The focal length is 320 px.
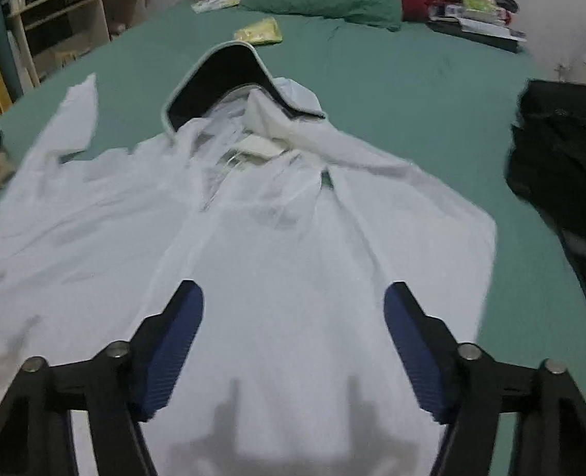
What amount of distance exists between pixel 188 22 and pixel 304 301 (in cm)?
102.0

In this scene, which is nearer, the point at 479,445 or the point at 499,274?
the point at 479,445

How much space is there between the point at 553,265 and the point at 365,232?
215 millimetres

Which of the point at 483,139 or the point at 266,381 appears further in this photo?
the point at 483,139

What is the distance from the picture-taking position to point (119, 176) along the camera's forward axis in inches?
12.73

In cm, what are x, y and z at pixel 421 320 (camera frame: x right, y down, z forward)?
(3.8, 2.6, 8.8)

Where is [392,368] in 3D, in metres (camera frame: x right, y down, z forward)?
(0.068, 0.091, 0.198)

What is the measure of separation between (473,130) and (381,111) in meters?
0.15

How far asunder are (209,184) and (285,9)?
2.813ft

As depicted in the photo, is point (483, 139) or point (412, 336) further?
point (483, 139)

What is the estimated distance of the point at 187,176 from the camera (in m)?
0.32

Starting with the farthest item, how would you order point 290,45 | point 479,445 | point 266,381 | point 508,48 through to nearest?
point 508,48, point 290,45, point 266,381, point 479,445

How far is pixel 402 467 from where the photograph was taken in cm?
15.4

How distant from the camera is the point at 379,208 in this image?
293 mm

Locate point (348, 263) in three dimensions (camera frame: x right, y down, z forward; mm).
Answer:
(45, 21, 257)

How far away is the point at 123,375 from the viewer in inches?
2.66

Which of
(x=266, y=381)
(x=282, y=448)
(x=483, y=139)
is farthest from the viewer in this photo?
(x=483, y=139)

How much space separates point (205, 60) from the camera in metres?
0.35

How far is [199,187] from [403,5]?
943mm

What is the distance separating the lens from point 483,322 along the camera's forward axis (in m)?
0.23

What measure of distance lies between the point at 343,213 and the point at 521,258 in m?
0.19

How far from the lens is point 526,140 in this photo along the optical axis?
34.8 cm

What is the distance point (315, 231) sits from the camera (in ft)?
0.91
